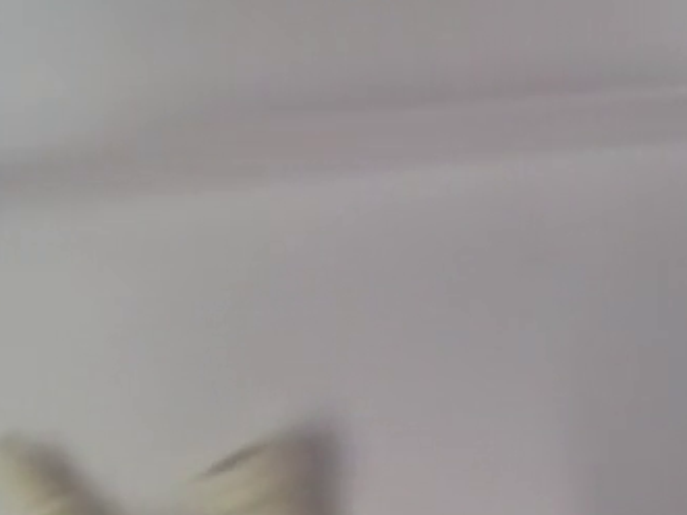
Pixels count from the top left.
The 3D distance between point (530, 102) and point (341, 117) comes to thirty-five millimetres.
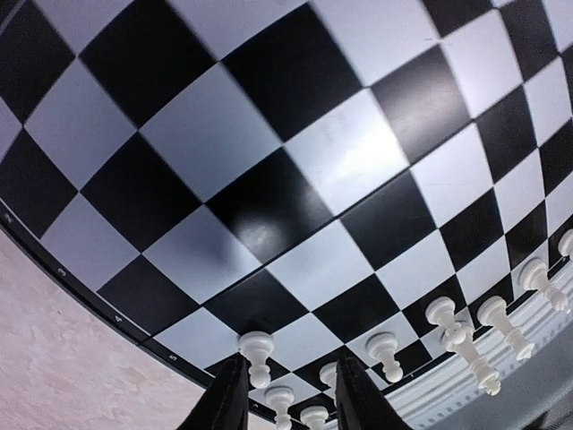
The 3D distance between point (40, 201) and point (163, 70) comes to sixty-six millimetres.
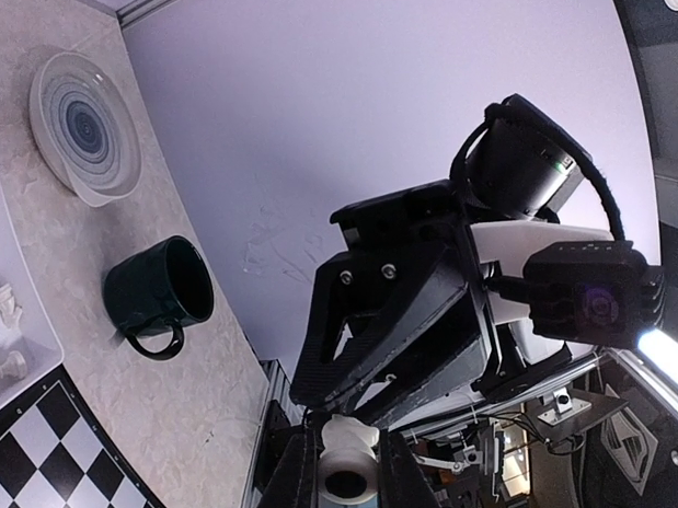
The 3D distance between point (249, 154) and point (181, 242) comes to three hundred twenty-two millimetres.
